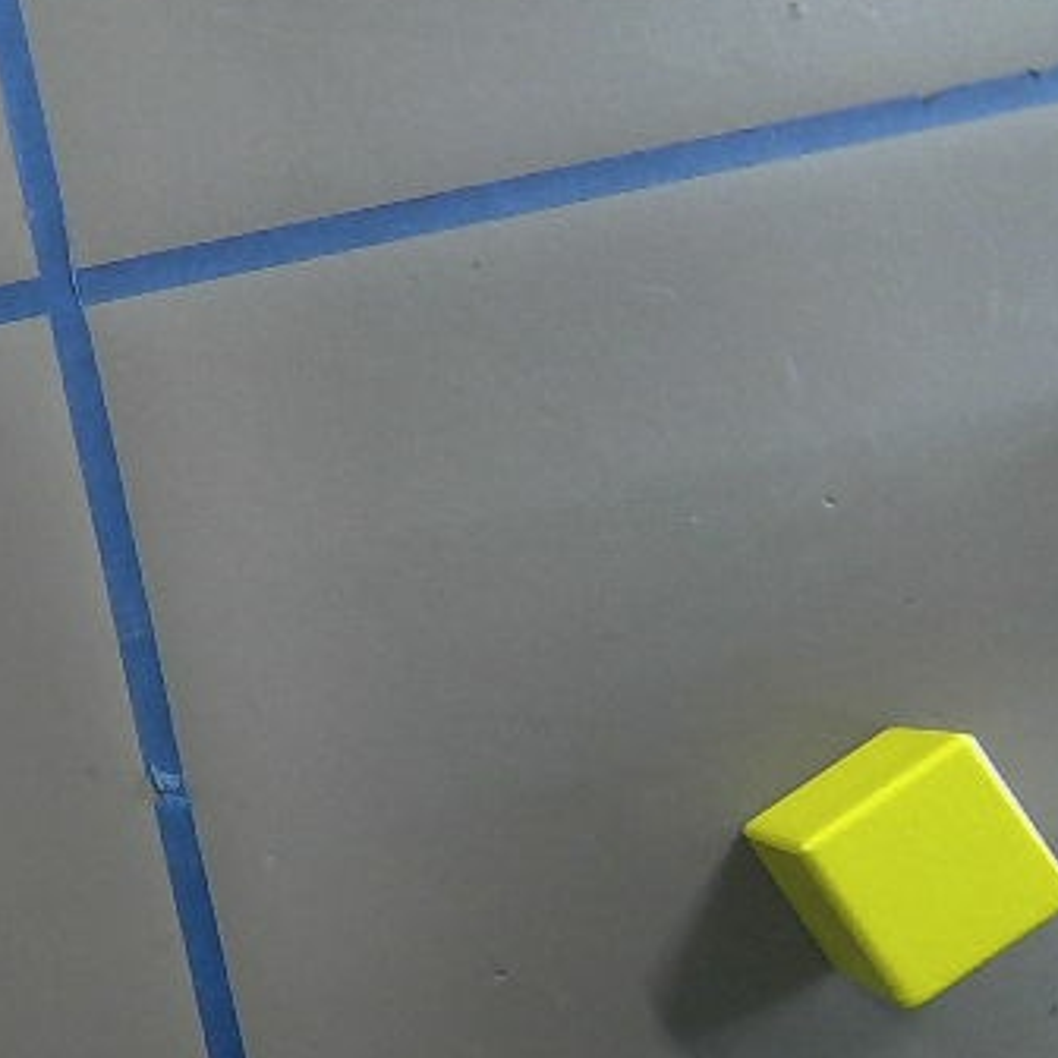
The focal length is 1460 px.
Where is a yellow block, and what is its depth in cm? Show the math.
Location: (908, 858)
Edge pixels: (841, 759), (978, 962)
Span in the image = √((978 - 841)² + (962 - 759)²) = 245 px
Physical span ≈ 6.2 cm
Depth = focal length · physical span / span in the image = 1460 · 6.2 / 245 = 36.9 cm
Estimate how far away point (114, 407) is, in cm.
38.8
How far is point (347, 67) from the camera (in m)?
0.385
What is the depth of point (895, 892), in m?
0.345
